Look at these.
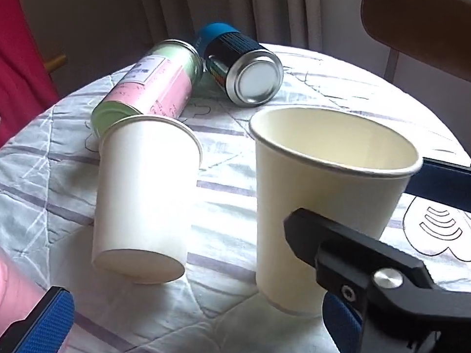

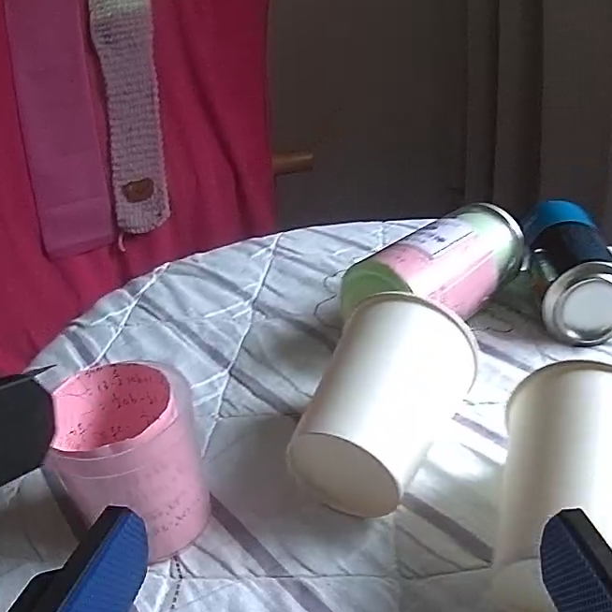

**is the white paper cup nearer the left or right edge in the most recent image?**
right

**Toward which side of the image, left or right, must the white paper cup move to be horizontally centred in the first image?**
right

